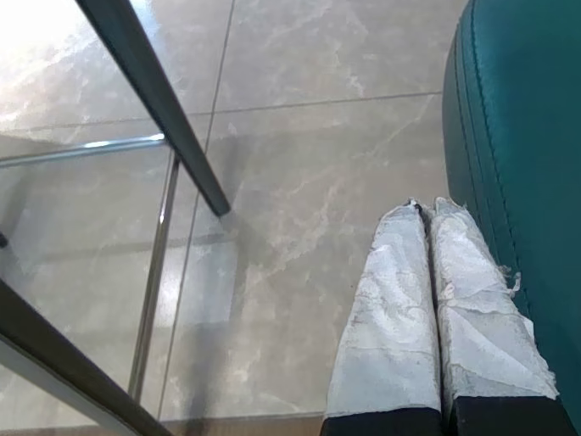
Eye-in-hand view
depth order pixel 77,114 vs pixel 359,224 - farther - pixel 77,114
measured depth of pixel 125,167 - 1092 mm
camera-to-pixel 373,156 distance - 991 mm
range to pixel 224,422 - 758 mm
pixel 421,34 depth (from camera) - 1173 mm
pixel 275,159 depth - 1035 mm
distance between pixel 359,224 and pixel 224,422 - 370 mm
